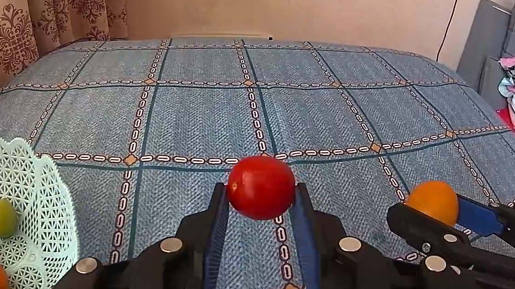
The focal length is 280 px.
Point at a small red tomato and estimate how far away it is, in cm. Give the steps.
Position in the image: (260, 184)
Opposite edges: (227, 187), (294, 187)
Apparent span = 294 - 227 = 67 px
Physical span ≈ 2.7 cm
Distance from the camera = focal length · physical span / apparent span = 280 · 2.7 / 67 = 11.3 cm
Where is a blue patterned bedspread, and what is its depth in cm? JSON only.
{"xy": [139, 125], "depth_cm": 27.4}
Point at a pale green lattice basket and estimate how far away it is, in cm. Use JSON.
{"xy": [37, 177], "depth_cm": 16.6}
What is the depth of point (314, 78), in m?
0.400
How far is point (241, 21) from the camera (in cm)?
106.2
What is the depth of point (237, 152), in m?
0.271
